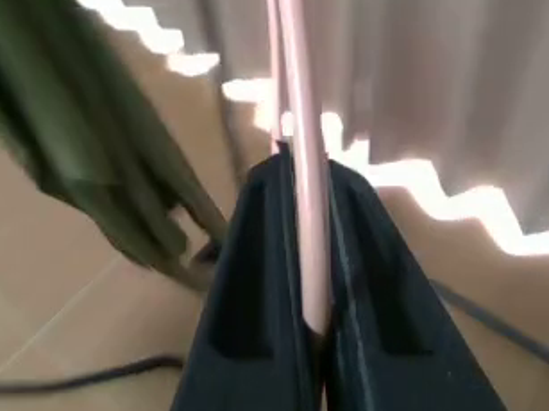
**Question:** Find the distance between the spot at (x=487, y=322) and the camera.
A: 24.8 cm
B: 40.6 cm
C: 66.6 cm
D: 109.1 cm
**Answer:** D: 109.1 cm

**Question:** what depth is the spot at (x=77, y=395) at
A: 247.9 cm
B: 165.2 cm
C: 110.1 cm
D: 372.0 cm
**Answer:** C: 110.1 cm

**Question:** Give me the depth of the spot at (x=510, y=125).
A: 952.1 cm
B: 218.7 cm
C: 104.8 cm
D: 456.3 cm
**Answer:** C: 104.8 cm

